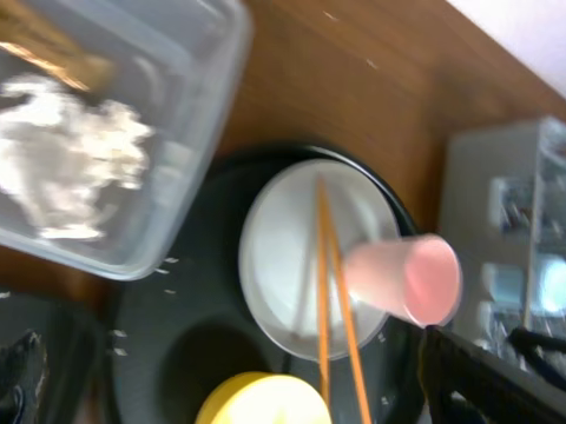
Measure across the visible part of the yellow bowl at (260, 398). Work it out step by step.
Real size ≈ 9.4 cm
Opposite edges: (208, 398), (321, 398)
Apparent size = 321 − 208 = 113 px
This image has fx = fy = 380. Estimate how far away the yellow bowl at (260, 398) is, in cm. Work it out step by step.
Depth = focal length × real size ÷ apparent size = 380 × 9.4 ÷ 113 = 31.6 cm
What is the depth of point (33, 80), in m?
0.244
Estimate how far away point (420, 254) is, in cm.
32.2
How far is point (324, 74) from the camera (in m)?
0.403
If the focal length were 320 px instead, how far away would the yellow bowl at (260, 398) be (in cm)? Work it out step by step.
Depth = focal length × real size ÷ apparent size = 320 × 9.4 ÷ 113 = 26.6 cm
